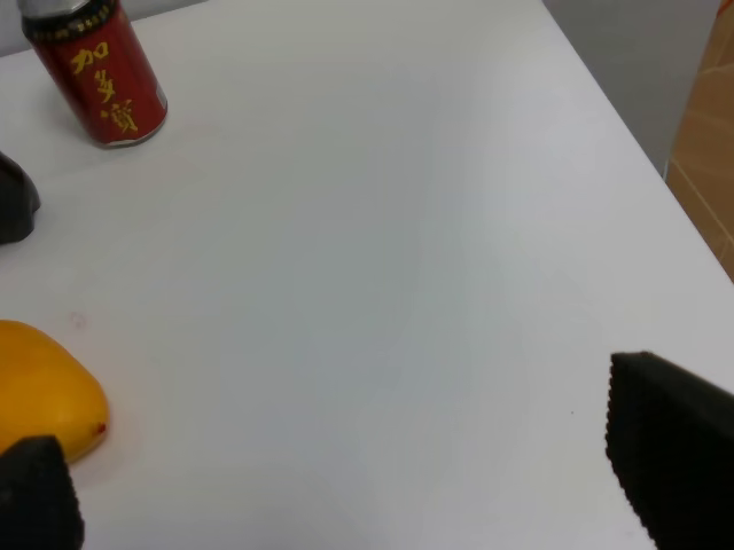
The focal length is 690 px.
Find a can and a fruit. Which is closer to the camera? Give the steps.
Can: pixel (85, 42), depth ≈ 43.6 cm
Fruit: pixel (49, 394), depth ≈ 33.8 cm
Compare the depths: 33.8 < 43.6
Closer to the camera: fruit
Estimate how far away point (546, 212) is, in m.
0.418
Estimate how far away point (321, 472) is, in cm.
33.1
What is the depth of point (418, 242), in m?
0.415
